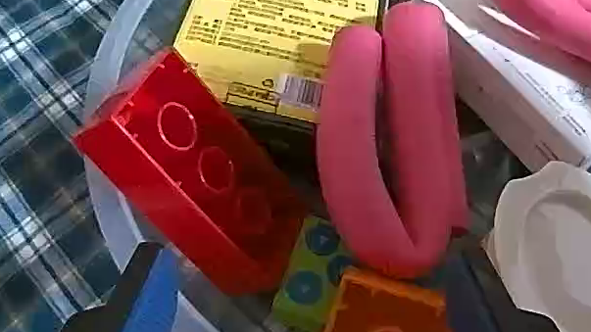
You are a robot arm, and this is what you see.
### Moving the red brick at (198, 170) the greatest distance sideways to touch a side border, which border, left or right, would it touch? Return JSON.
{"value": "right"}

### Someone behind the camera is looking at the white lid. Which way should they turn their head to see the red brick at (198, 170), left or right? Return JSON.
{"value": "left"}

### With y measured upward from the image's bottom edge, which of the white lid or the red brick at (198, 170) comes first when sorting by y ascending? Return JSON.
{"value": "the white lid"}

